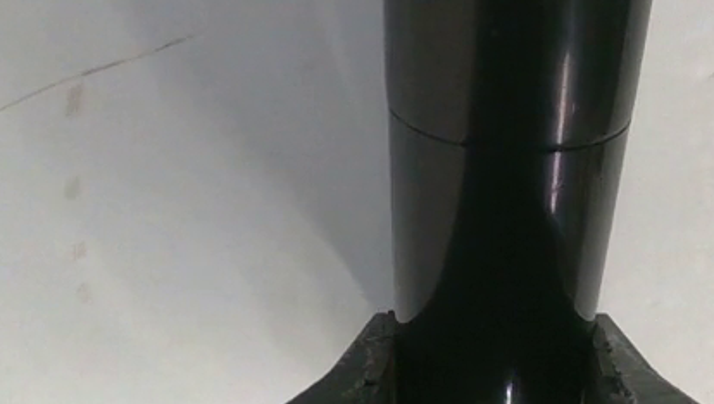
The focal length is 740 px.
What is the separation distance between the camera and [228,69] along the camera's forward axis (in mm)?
142

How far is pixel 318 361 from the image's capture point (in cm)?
17.0

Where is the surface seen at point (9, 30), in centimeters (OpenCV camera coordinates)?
(-6.1, -3.1, 15.0)

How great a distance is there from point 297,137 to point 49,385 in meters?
0.10

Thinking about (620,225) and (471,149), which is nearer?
(471,149)

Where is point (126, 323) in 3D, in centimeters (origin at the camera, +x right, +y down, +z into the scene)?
(-5.0, 2.8, 17.8)

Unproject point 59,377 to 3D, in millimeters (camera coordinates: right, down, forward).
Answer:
(-69, 42, 191)

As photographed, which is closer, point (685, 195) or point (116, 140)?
point (685, 195)

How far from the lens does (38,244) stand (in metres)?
0.17

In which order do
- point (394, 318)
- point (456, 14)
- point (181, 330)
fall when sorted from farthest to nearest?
point (181, 330)
point (394, 318)
point (456, 14)

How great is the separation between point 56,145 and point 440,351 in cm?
9.0

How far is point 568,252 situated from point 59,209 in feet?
0.36

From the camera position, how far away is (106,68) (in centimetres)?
14.8

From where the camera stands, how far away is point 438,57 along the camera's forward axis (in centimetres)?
9.2

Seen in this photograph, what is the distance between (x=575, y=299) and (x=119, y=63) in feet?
0.30

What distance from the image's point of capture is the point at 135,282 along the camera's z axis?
0.17 metres

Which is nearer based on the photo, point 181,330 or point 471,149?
point 471,149

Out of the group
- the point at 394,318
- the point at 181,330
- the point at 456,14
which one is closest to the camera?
the point at 456,14

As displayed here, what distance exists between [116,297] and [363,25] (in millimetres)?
86

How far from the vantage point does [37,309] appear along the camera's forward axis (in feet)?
0.60

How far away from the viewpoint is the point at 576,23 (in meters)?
0.09

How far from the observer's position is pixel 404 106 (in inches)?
3.96
